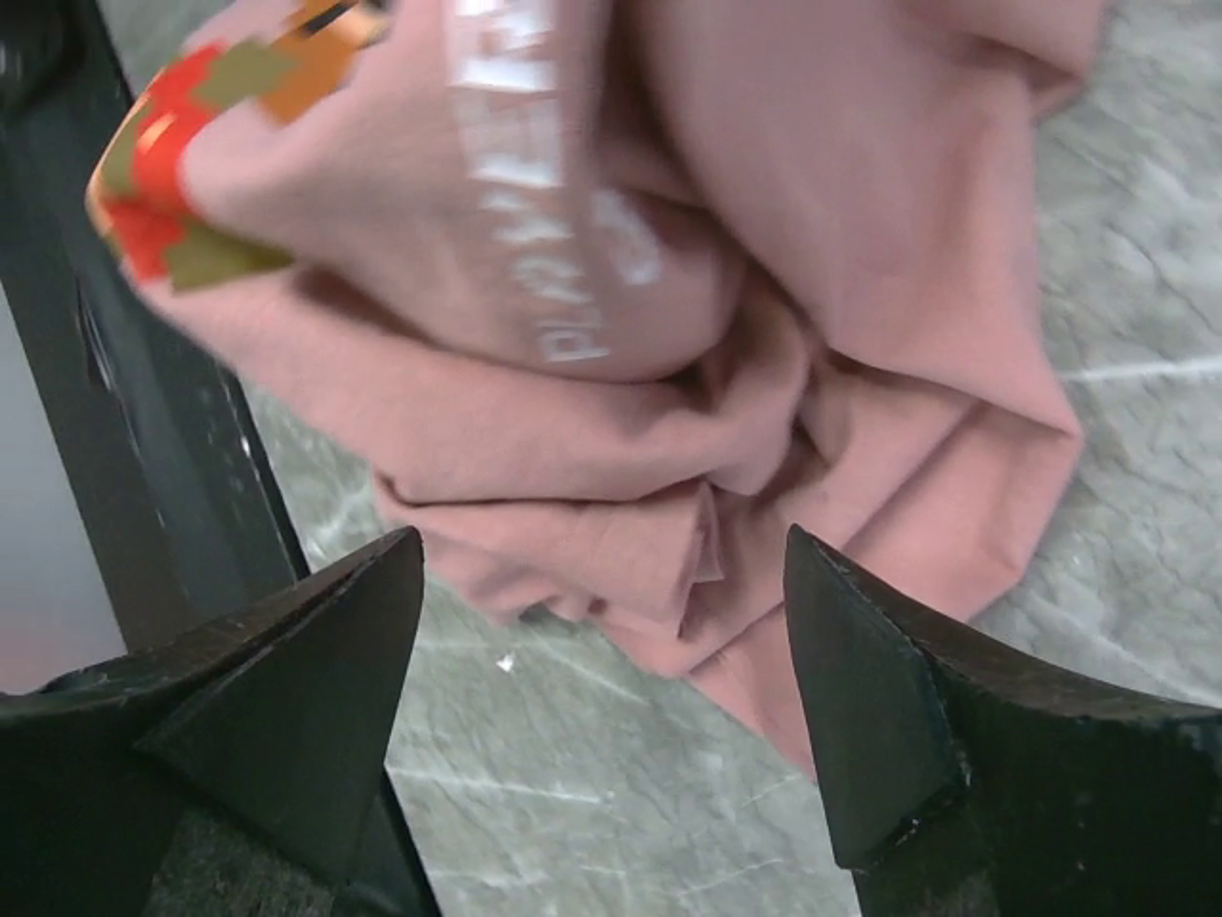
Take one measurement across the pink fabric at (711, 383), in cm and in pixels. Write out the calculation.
Real span ≈ 18.4 cm
Edges: (256, 383), (1056, 383)
Apparent span = 1056 − 256 = 800 px
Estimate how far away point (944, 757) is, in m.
0.072
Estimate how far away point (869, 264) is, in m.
0.181
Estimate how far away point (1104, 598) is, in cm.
19.0
